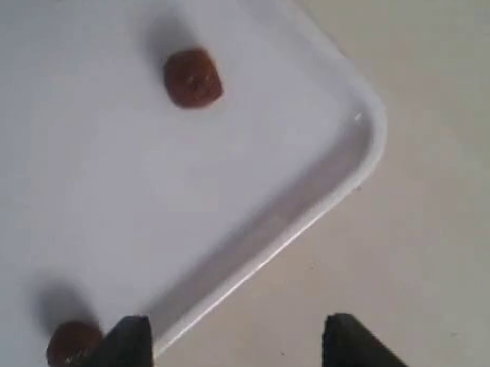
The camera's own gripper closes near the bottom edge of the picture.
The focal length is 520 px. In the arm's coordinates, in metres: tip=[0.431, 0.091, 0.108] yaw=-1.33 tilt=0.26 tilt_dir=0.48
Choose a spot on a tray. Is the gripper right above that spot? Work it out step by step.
Tray: at (61, 196)
Where the gripper would land: (249, 255)
Offset right in the picture ≈ -0.088 m
Offset up in the picture ≈ 0.025 m
Picture right, in the arm's axes = (cos(yaw), sin(yaw)) = (cos(-1.33), sin(-1.33)) = (0.238, -0.971)
Picture up, in the arm's axes = (-sin(yaw), cos(yaw)) = (0.971, 0.238)
Move = offset right * picture right + offset up * picture up = -0.088 * (0.238, -0.971) + 0.025 * (0.971, 0.238) = (0.003, 0.091) m
New position = tip + move = (0.431, 0.091) + (0.003, 0.091) = (0.434, 0.182) m
Length of the move = sqrt(0.003^2 + 0.091^2) = 0.091 m
Lined up (within 0.02 m)? 0.091 >= 0.02, so no
